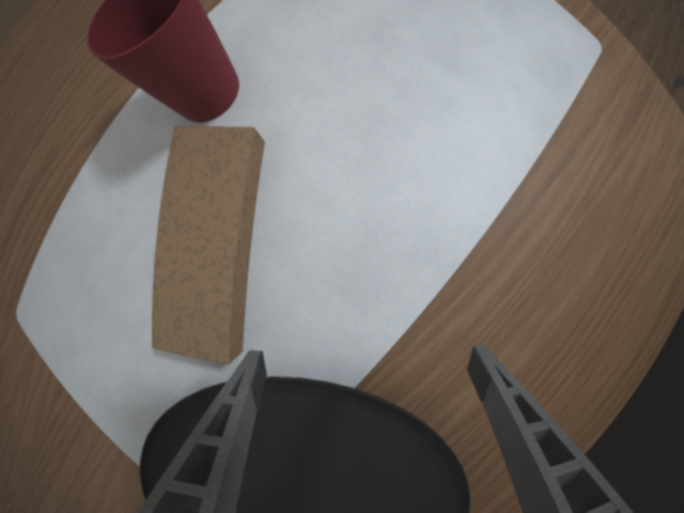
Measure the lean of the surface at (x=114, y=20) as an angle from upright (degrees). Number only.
1

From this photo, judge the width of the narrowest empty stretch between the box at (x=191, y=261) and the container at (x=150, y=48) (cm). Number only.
1.2

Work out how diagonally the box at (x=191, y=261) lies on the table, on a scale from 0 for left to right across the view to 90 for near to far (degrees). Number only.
84

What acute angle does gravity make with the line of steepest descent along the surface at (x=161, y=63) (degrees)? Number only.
1

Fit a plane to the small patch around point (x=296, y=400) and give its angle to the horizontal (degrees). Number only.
0

